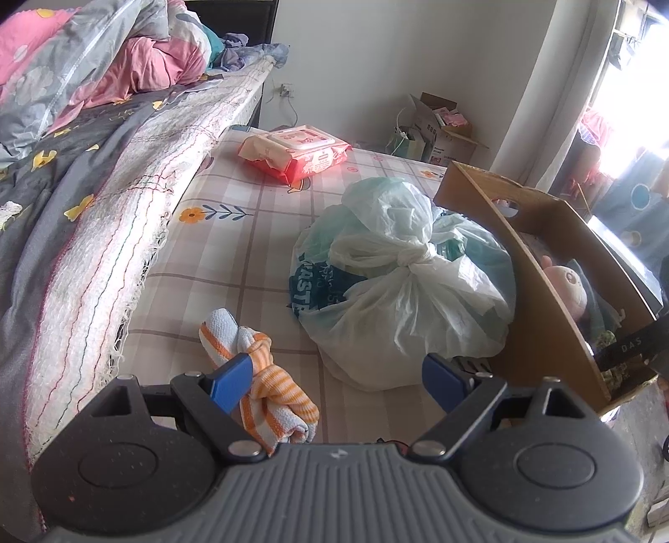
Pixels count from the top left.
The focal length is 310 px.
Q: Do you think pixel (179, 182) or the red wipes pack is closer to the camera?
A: Pixel (179, 182)
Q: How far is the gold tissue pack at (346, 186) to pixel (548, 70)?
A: No gold tissue pack in this image
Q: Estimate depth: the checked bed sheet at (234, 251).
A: About 35.3 cm
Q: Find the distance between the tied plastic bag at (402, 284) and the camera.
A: About 26.1 cm
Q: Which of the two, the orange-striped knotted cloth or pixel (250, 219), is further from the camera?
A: Pixel (250, 219)
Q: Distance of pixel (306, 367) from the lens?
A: About 27.7 cm
